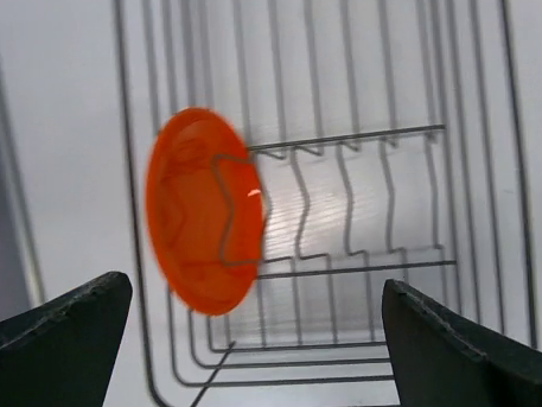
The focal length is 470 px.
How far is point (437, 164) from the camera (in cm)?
39.3
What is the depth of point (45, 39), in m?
0.44
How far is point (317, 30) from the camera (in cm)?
40.7
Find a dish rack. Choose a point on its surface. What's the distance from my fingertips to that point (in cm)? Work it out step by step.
Where the fingertips would meet: pixel (252, 286), depth ≈ 14.9 cm
Dish rack: pixel (357, 63), depth ≈ 40.2 cm
Forward = object depth - fingertip depth = 40.2 - 14.9 = 25.3 cm
Right of the fingertips ≈ 8.1 cm
Down from the fingertips ≈ -16.5 cm
Distance = √(forward² + right² + down²) = √(25.3² + 8.1² + (-16.5)²) = 31.3 cm
